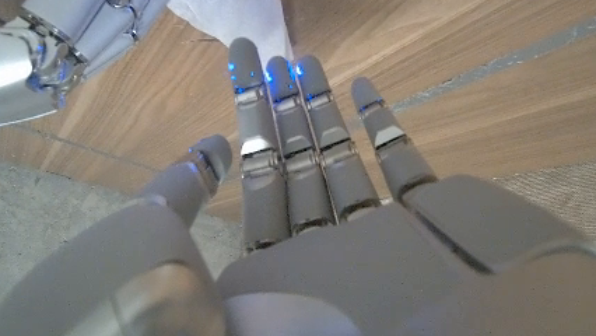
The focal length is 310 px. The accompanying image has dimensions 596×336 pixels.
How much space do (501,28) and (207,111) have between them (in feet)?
1.015

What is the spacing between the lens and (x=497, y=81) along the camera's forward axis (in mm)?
293

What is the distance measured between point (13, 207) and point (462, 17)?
0.840 metres

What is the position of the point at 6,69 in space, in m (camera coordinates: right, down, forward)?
(-0.121, -0.038, 0.127)

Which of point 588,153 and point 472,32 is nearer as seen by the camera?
point 472,32

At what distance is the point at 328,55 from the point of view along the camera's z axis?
0.908 feet

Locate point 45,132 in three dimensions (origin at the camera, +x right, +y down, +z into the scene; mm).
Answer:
(-405, -53, 495)

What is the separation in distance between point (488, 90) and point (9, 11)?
1.445ft

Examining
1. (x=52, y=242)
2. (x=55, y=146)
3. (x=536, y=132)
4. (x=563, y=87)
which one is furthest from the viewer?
(x=52, y=242)

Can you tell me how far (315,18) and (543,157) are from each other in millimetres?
377

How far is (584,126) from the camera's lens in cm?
34.7

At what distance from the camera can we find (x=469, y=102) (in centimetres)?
32.6

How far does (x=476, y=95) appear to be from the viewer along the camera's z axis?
31.4cm

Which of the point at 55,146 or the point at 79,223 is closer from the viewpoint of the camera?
the point at 55,146

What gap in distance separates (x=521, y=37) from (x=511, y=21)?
0.022 m

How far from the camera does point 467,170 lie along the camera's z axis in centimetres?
48.1

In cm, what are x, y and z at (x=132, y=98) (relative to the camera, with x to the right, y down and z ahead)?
(-20.2, -7.8, 37.6)

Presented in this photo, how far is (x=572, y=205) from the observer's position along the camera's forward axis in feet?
1.412

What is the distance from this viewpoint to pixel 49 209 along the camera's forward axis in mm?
684

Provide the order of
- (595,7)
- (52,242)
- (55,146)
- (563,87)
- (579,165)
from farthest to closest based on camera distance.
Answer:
(52,242)
(55,146)
(579,165)
(563,87)
(595,7)

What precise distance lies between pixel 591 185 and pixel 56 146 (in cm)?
82.6

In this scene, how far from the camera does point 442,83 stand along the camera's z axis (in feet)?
0.987

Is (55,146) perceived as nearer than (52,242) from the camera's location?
Yes
